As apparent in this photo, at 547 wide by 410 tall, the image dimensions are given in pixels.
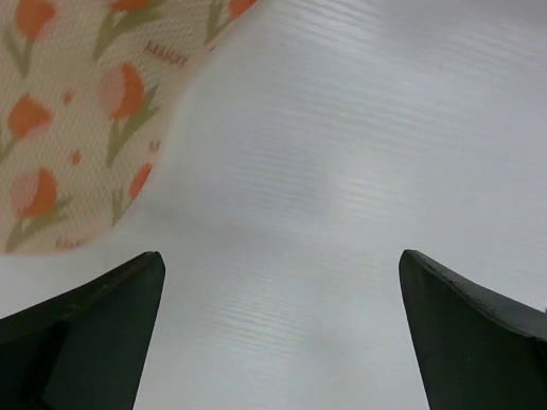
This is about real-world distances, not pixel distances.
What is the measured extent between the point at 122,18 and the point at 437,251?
0.23 meters

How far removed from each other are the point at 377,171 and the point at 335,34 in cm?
8.5

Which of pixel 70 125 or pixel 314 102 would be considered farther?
pixel 314 102

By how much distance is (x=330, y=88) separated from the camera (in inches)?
9.66

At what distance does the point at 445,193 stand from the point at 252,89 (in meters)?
0.14

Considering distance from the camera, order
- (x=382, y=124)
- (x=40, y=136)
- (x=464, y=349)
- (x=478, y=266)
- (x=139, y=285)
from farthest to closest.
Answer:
(x=478, y=266) → (x=382, y=124) → (x=40, y=136) → (x=139, y=285) → (x=464, y=349)

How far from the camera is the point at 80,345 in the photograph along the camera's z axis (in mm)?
90

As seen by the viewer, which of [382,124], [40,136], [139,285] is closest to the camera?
[139,285]

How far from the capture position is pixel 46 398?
0.254ft

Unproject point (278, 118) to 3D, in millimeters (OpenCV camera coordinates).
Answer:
(3, -52, 249)

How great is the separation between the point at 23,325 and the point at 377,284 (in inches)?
9.08

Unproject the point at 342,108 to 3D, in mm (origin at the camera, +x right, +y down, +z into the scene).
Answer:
(42, -58, 248)

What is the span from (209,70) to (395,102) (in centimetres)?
11.2

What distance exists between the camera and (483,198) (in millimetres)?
263

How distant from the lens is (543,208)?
0.27 meters

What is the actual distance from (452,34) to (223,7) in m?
0.13

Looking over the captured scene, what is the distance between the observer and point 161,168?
10.03 inches

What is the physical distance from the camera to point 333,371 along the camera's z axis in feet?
0.96

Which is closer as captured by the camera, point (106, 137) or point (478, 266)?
point (106, 137)

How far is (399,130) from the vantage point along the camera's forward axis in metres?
0.25

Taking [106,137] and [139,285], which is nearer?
[139,285]

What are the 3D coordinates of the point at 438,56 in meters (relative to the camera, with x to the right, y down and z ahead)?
(0.097, -0.087, 0.242)

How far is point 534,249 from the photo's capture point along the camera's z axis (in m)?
0.27
